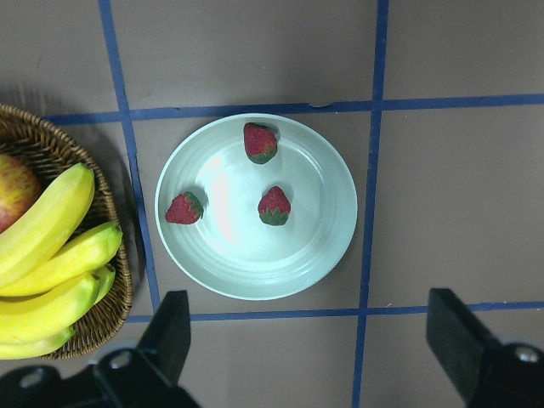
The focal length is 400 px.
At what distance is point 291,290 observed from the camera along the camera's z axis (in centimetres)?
42.2

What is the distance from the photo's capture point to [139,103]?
0.370 m

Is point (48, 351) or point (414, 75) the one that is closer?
point (414, 75)

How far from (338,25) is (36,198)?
0.310 meters

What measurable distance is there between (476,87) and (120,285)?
39.9cm

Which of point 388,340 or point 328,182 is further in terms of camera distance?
point 388,340

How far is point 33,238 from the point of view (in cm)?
32.9

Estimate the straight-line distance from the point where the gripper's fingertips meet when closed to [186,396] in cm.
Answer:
8.5

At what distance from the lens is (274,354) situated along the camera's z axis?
1.581 feet

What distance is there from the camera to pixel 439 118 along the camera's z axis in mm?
381

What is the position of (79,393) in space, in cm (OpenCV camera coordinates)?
(-4.8, 4.6, 9.5)

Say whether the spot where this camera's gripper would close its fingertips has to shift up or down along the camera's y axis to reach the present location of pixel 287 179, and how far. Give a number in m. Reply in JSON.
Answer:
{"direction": "up", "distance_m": 0.061}

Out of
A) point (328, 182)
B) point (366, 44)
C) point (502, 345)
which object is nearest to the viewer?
point (502, 345)

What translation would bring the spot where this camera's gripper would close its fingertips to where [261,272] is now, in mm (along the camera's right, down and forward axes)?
(-30, 36, 268)

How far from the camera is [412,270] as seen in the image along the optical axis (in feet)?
1.453

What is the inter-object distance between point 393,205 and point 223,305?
0.220m

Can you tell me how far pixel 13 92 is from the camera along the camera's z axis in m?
0.364

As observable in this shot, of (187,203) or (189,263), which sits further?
(189,263)

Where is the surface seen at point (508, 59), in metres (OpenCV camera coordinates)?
(0.211, -0.131, 0.363)

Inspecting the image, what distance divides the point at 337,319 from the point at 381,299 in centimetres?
5.6

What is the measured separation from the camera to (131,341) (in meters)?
0.465

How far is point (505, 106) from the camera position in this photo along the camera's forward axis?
378mm

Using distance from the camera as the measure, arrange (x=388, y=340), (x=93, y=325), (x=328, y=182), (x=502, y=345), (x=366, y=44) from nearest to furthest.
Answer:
(x=502, y=345) → (x=366, y=44) → (x=328, y=182) → (x=93, y=325) → (x=388, y=340)

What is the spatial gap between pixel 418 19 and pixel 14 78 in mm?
367

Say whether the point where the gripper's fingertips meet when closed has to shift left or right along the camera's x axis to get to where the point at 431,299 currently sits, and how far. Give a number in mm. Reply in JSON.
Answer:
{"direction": "right", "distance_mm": 43}

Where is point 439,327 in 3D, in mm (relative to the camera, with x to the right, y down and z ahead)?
(54, 42, 133)

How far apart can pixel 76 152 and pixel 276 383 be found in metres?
0.357
